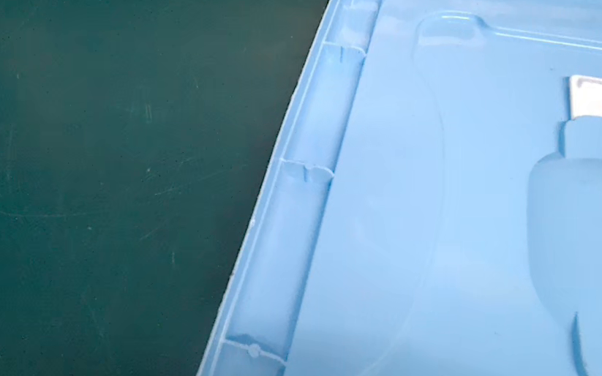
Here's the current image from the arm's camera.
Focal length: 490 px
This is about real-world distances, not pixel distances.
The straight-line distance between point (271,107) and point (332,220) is 6.8 centimeters.
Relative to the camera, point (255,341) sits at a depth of 15.1 centimeters.
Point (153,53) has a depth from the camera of 24.4 centimeters.
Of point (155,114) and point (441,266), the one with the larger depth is point (155,114).
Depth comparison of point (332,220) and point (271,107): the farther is point (271,107).
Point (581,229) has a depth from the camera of 18.7 centimeters.
